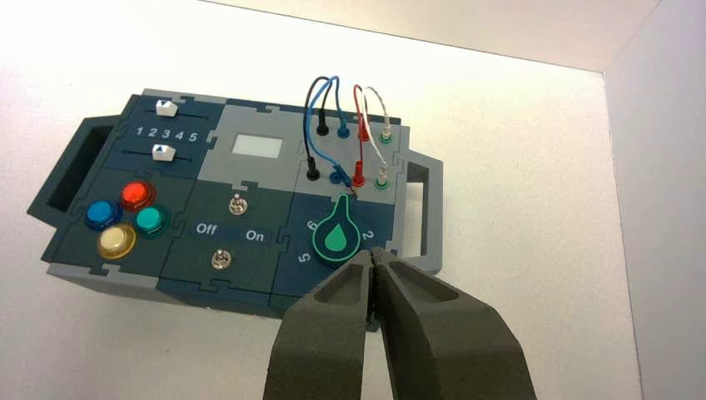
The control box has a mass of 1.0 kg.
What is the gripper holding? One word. Nothing
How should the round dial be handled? Grip it gently by its raised part and turn it without pulling on the nearby wires.
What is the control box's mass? The control box has a mass of 1.0 kg.
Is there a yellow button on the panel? Yes, there is a yellow button on the panel.
depth from camera for the green knob at pixel <337, 238>
I need it in centimeters. 29.9 centimeters
